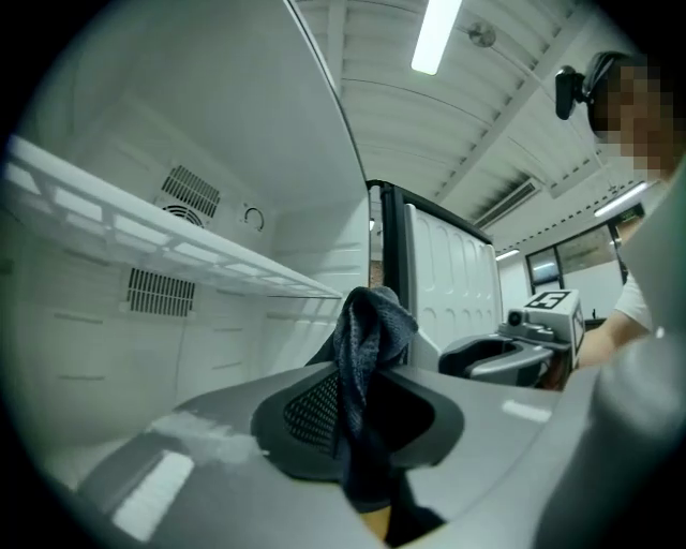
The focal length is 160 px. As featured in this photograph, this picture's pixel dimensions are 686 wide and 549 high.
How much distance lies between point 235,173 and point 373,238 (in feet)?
0.888

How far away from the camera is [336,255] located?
0.883 ft

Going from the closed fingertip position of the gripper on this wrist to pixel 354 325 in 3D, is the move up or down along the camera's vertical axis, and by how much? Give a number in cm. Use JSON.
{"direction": "up", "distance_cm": 2.5}

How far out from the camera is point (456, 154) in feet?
5.043

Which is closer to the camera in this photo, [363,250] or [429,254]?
[363,250]

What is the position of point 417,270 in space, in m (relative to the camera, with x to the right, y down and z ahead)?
(0.114, -0.014, 0.259)

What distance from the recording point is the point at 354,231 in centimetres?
27.2

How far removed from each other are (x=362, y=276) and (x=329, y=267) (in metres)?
0.058

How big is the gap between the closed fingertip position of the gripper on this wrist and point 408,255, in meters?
0.201

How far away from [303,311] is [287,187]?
22.5cm

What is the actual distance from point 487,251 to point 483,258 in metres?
0.038

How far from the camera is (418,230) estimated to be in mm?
301

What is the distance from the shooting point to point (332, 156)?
20.2cm

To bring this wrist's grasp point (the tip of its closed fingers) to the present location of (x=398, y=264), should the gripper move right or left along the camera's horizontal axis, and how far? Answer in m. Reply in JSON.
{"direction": "right", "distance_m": 0.069}

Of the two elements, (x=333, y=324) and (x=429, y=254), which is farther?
(x=429, y=254)

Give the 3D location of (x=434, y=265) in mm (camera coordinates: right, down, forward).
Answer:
(170, -27, 301)

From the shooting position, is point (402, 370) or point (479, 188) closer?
point (402, 370)

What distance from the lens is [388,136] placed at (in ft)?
4.916

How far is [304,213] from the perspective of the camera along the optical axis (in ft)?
1.009

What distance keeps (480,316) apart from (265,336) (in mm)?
485

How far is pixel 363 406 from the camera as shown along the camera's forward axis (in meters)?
0.082

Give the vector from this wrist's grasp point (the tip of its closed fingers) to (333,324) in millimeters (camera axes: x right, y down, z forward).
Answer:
(-31, 17, 135)

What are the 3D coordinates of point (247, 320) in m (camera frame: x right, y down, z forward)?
(-0.185, 0.075, 0.262)

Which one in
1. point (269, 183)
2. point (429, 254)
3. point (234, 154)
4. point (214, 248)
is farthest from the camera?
point (429, 254)

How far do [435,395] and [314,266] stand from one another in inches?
9.90

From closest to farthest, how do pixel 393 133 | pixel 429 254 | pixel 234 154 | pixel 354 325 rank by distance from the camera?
pixel 354 325 → pixel 234 154 → pixel 429 254 → pixel 393 133

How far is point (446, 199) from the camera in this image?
221.5cm
